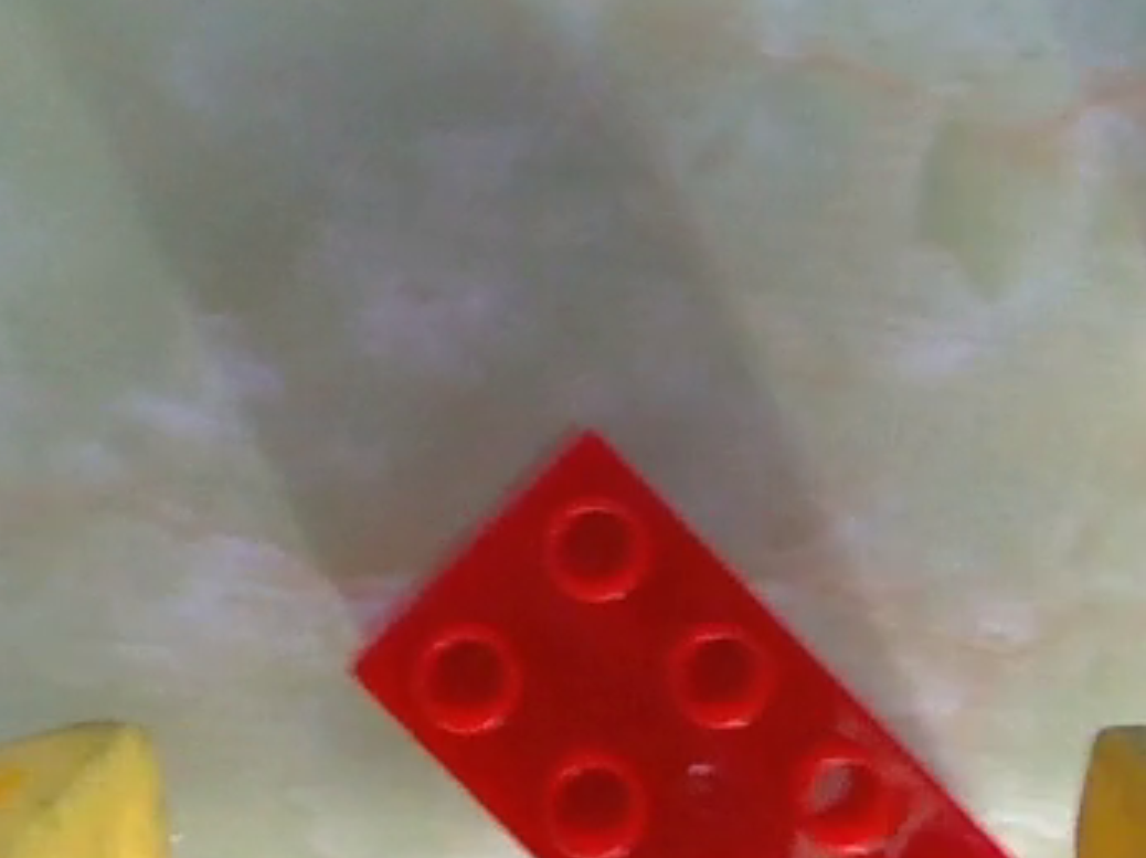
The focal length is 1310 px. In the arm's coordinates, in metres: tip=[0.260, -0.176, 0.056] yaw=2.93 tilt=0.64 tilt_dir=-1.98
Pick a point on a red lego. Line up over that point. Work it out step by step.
Red lego: pixel (687, 783)
Going straight down, the gripper lands at: (579, 659)
Gap right in the image ≈ 0.010 m
Gap up in the image ≈ -0.011 m
Image right, in the arm's axes = (cos(yaw), sin(yaw)) = (cos(2.93), sin(2.93)) = (-0.978, 0.210)
Image up, in the arm's axes = (-sin(yaw), cos(yaw)) = (-0.210, -0.978)
Move = gap right × image right + gap up × image up = 0.010 × (-0.978, 0.210) + (-0.011) × (-0.210, -0.978) = (-0.007, 0.013) m
Target = tip + move = (0.260, -0.176) + (-0.007, 0.013) = (0.253, -0.163) m
Distance to move = √((-0.007)² + 0.013²) = 0.015 m
Lined up already (within 0.02 m)? 0.015 < 0.02, so yes
